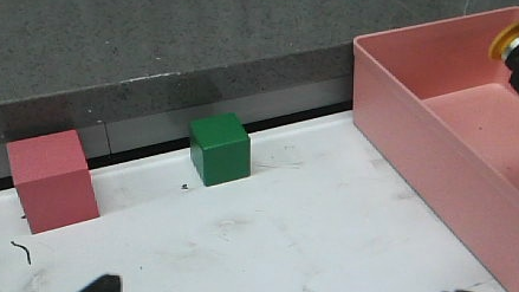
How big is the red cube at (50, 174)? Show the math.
Actual size: about 8.2 cm
Endpoints: (41, 136), (63, 225)
Apparent size = sqrt((63 - 41)^2 + (225 - 136)^2) = 92 px
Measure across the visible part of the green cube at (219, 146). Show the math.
Actual size: about 6.7 cm
Endpoints: (213, 116), (227, 181)
Apparent size = sqrt((227 - 213)^2 + (181 - 116)^2) = 66 px
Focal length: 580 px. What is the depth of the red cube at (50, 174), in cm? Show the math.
Distance = focal length * actual size / apparent size = 580 * 8.2 / 92 = 51.7 cm
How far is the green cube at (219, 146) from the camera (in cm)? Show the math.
Distance = focal length * actual size / apparent size = 580 * 6.7 / 66 = 58.9 cm
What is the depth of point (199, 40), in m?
0.600
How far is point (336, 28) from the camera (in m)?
0.639
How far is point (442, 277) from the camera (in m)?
0.497
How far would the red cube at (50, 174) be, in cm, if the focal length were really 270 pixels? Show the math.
Distance = focal length * actual size / apparent size = 270 * 8.2 / 92 = 24.1 cm
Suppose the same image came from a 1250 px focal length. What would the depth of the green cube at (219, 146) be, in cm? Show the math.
Distance = focal length * actual size / apparent size = 1250 * 6.7 / 66 = 126.9 cm
